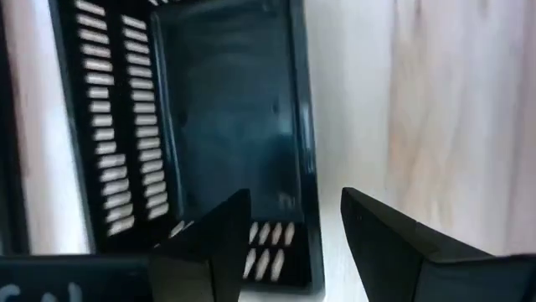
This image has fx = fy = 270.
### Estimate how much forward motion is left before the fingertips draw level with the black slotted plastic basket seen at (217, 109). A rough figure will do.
7 centimeters.

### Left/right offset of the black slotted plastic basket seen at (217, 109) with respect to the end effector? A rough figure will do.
Close to 4 centimeters left.

